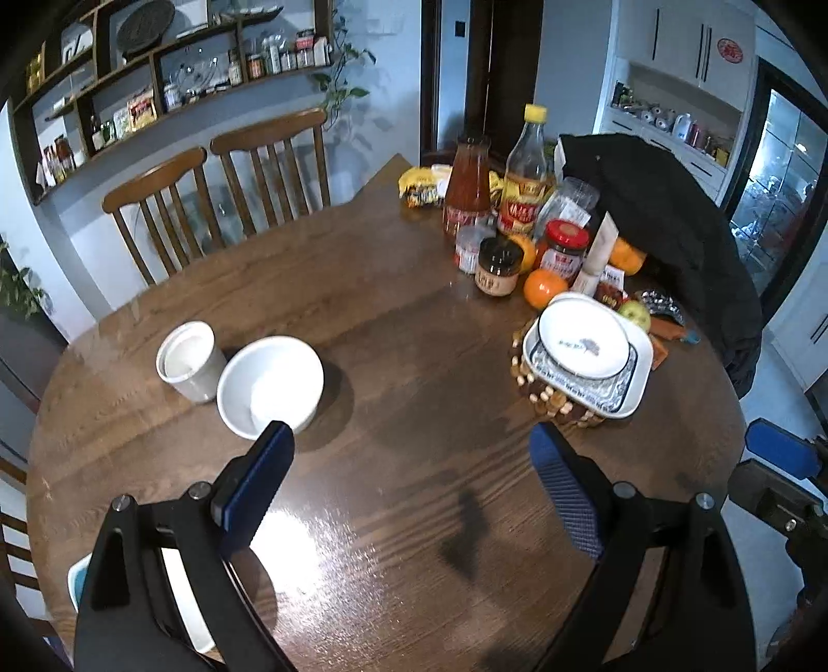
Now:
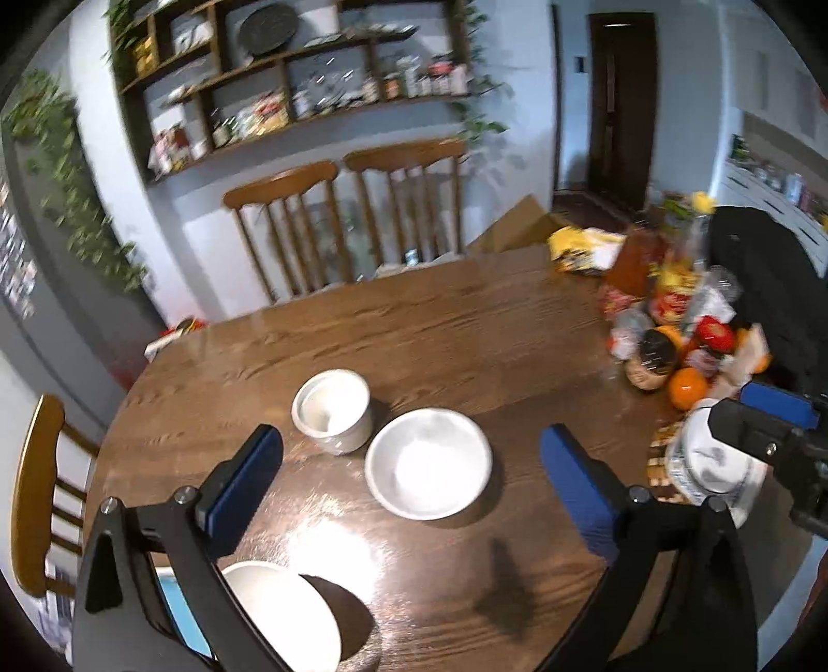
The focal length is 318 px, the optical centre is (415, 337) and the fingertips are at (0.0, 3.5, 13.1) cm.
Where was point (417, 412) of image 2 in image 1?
[258, 343]
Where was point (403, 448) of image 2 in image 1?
[249, 378]
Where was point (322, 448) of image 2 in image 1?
[187, 399]
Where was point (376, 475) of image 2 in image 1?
[226, 406]
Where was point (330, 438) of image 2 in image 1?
[185, 381]
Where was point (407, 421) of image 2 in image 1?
[250, 352]
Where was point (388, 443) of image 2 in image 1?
[235, 376]
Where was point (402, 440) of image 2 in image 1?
[247, 370]
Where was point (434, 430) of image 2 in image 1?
[273, 355]
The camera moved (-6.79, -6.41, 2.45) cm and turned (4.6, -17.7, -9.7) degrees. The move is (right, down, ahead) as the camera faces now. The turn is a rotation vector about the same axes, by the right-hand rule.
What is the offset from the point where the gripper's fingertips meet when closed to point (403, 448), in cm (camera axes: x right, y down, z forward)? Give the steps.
In image 1: (249, 378)
Lens distortion: large, but it has little effect on this depth
Without the rotation = (249, 378) rotated by (-4.6, 17.7, 9.7) degrees = (352, 381)
Disparity in y = 381 − 448 = -67 px
Pixels from centre = 381 − 337 = 44 px
Depth = (focal length × move down − pixels from centre × move ahead) ÷ disparity = (318 × (-6.41) − 44 × 2.45) ÷ (-67) = (-2038.38 − 107.8) ÷ (-67) = -2146.18 ÷ (-67) = 32.0 cm
Right of the camera ≈ -1.2 cm
Down from the camera ≈ 11.8 cm
From the fingertips = (right, down, depth) − fingertips = (-1.2, 11.8, 32.0) − (0.0, 3.5, 13.1) = (-1.2, 8.3, 18.9) cm
Between the fingers? no
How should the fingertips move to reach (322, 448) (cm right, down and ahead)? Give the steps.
In image 1: (187, 399)
Lens distortion: too large to triangulate
Depth by eye ≈ 33.3 cm
Right of the camera ≈ -10.5 cm
Down from the camera ≈ 12.6 cm
From the fingertips = (right, down, depth) − fingertips = (-10.5, 12.6, 33.3) − (0.0, 3.5, 13.1) = (-10.5, 9.1, 20.2) cm
Between the fingers? no
